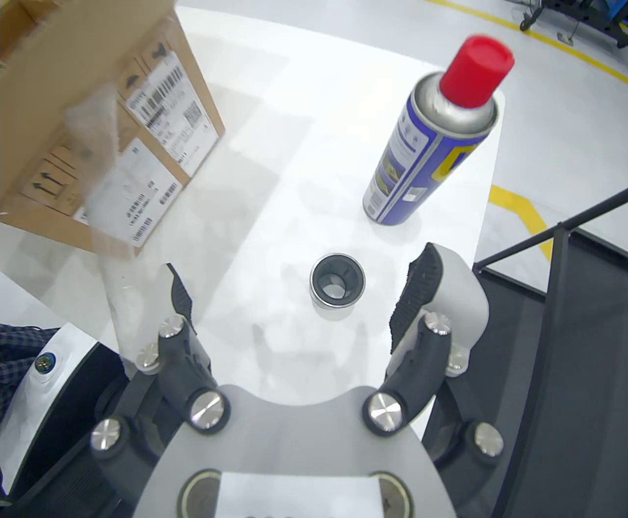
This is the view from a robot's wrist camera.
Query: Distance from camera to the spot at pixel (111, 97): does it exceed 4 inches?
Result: Yes
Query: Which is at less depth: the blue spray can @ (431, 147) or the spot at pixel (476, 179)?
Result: The blue spray can @ (431, 147)
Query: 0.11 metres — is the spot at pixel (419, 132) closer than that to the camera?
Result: No
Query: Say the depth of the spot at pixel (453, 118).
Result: 14.5 centimetres
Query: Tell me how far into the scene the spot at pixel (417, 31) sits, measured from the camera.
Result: 136.1 centimetres
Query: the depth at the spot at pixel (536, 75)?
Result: 127.0 centimetres
